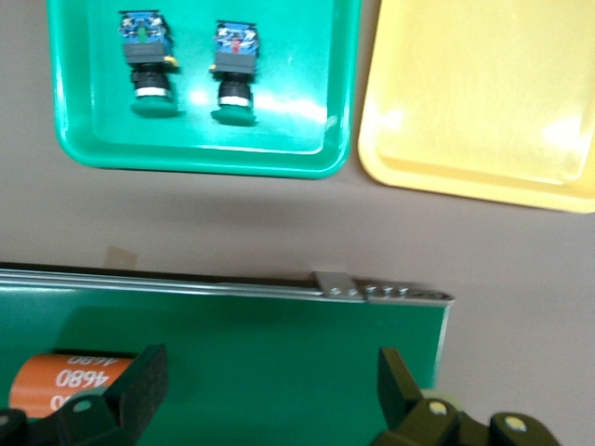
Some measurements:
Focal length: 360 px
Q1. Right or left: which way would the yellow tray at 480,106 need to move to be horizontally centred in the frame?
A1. left

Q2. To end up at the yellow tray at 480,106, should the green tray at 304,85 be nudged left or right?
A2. right

